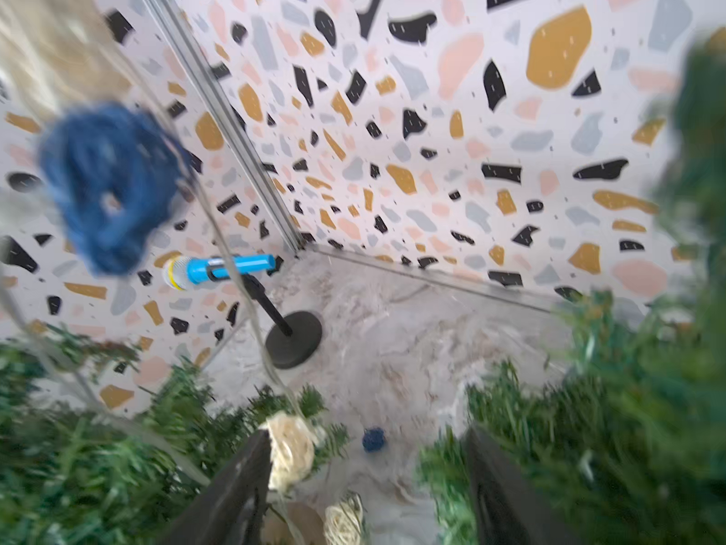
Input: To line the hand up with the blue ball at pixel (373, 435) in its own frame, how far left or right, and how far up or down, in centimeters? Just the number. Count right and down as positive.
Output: 0.4, 29.0
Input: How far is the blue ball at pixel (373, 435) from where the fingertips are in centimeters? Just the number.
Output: 36.4
